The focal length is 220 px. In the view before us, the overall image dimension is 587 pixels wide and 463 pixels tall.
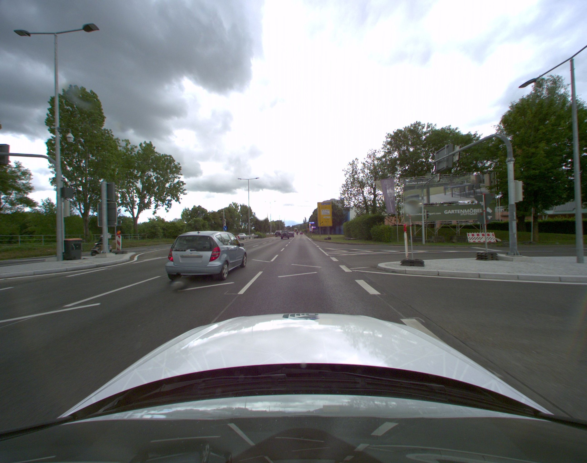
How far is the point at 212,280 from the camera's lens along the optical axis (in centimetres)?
610

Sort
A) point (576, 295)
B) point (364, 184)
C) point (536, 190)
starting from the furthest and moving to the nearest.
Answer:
point (364, 184) → point (536, 190) → point (576, 295)

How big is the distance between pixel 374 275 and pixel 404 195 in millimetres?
18536

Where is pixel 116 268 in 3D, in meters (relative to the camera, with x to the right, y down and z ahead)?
(-7.86, 1.64, 9.55)

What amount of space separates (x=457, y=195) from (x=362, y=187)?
17.9 m

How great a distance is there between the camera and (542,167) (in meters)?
16.9

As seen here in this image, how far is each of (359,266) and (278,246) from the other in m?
13.0

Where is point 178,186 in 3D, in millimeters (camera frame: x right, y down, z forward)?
(-25201, -9091, 46590)

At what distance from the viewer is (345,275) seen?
7.83m

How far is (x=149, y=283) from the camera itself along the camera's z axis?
265 inches

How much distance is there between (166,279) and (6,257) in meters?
25.3

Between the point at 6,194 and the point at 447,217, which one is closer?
the point at 447,217

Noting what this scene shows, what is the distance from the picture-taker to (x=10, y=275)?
7669 mm

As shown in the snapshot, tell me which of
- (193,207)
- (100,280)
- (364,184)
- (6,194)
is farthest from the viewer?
(193,207)

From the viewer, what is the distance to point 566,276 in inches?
261

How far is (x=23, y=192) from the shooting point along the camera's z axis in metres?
28.2

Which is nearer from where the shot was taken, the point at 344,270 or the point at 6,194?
the point at 344,270

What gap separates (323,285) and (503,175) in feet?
79.5

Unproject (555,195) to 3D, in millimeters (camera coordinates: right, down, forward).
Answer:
(22367, -3008, 19069)

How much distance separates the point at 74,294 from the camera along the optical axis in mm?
5733

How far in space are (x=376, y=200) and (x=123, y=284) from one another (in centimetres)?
3577

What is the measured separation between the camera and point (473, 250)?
1518 cm
